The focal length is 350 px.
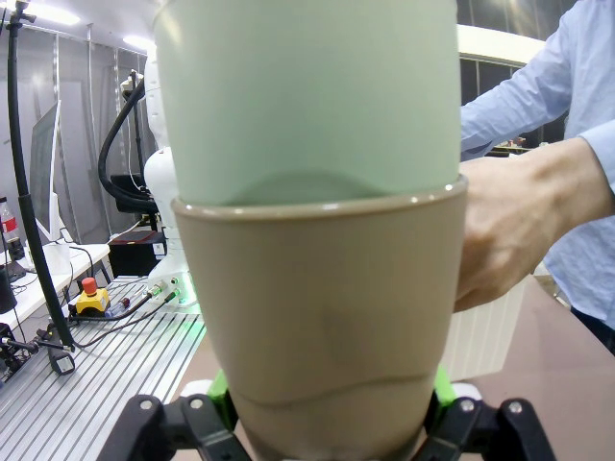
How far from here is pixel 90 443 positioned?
1.369 feet

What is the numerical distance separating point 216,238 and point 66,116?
13.420 feet

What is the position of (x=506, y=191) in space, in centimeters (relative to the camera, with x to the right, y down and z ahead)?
(11.1, -2.8, 17.0)

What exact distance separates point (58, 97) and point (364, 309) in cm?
401.0

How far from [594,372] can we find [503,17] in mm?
6723

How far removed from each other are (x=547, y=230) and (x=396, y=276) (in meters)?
0.165

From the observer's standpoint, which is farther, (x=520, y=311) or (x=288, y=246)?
(x=520, y=311)

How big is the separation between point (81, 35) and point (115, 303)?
12.617 ft

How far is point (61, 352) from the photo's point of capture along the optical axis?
0.568 metres

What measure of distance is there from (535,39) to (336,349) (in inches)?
289.75

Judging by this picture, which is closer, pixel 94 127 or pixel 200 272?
pixel 200 272

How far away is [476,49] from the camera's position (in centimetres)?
496.6

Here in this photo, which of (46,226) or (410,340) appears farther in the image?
(46,226)

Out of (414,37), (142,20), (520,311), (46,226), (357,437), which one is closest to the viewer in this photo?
(414,37)

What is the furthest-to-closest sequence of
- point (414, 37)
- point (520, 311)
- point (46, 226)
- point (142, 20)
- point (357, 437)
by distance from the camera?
point (142, 20) → point (46, 226) → point (520, 311) → point (357, 437) → point (414, 37)

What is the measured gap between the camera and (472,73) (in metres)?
5.223

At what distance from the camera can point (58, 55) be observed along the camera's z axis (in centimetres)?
253.9

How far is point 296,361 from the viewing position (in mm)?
70

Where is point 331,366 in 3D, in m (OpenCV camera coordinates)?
(0.005, 0.027, 0.070)

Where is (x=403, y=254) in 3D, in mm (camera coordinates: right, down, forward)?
(18, 2, 63)

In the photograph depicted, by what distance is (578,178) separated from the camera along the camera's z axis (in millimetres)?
165

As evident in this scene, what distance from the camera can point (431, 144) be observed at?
6.1 centimetres

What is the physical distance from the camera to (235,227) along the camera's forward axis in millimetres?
61
